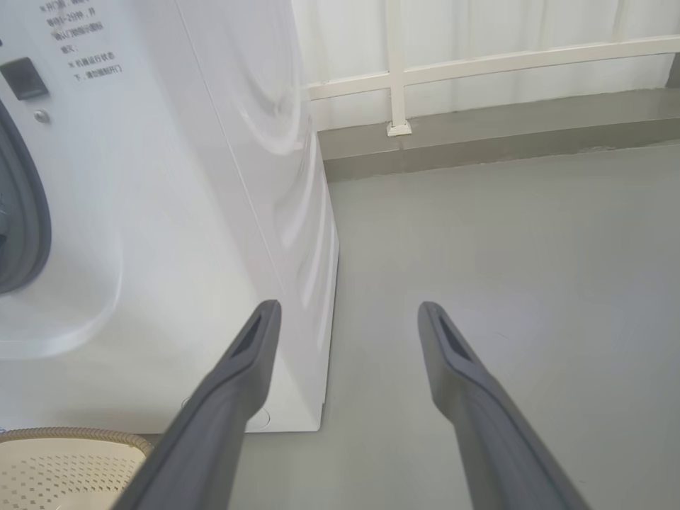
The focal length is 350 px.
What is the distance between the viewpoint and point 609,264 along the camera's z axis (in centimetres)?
62.9

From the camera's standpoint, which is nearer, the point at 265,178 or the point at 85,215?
the point at 85,215

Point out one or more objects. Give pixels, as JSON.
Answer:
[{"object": "grey rubber ring", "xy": [24, 177]}]

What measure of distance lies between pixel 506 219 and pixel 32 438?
2.969ft

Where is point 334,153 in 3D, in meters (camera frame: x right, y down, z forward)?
(-0.014, -0.305, 1.081)

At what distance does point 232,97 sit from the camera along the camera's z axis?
11.13 inches

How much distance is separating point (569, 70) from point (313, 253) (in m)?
1.052

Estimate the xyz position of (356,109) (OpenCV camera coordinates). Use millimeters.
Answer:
(56, -467, 1161)

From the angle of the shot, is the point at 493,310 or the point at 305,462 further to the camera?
the point at 493,310

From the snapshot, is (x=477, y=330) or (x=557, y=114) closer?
(x=477, y=330)

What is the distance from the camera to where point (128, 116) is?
0.206 m

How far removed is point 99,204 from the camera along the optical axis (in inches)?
10.19

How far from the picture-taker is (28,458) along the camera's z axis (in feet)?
1.340

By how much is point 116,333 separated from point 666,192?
41.63 inches

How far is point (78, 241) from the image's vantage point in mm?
290

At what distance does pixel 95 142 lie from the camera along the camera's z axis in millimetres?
217

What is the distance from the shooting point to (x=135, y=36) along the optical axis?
0.599ft

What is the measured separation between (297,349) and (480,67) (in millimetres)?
979
